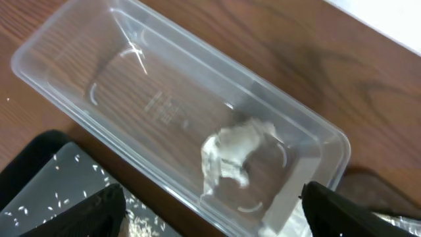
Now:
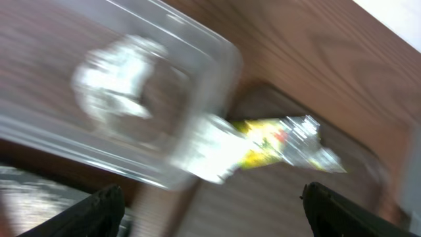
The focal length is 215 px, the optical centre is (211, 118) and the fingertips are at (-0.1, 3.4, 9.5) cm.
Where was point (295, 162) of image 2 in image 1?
out of view
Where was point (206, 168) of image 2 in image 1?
out of view
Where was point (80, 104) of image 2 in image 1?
[200, 165]
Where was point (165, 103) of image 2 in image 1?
[267, 175]
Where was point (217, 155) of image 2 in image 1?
out of view
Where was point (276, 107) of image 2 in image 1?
[375, 196]
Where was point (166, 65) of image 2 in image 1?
[273, 141]
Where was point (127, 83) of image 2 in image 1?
[238, 153]
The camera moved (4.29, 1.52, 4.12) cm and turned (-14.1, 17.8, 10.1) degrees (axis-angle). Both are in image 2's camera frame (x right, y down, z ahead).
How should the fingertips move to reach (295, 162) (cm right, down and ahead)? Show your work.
Match in image 1: out of view, so can't triangulate
Depth ~ 31.4 cm
Right of the camera = (x - centre x) * depth / focal length = (295 - 211) * 31.4 / 215 = 12.3 cm
Down from the camera = (y - centre y) * depth / focal length = (162 - 118) * 31.4 / 215 = 6.4 cm
Offset = (right, down, depth) - fingertips = (12.3, 6.4, 31.4) - (-0.1, 3.4, 9.5) = (12.4, 3.0, 21.9) cm
Would closing now pinch that exact spot? no
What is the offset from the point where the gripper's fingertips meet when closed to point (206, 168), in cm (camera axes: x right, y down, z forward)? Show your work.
Match in image 1: out of view, so can't triangulate
Depth ~ 24.4 cm
Right of the camera = (x - centre x) * depth / focal length = (206 - 211) * 24.4 / 215 = -0.6 cm
Down from the camera = (y - centre y) * depth / focal length = (168 - 118) * 24.4 / 215 = 5.7 cm
Offset = (right, down, depth) - fingertips = (-0.6, 5.7, 24.4) - (-0.1, 3.4, 9.5) = (-0.5, 2.3, 14.9) cm
Would closing now pinch that exact spot? no
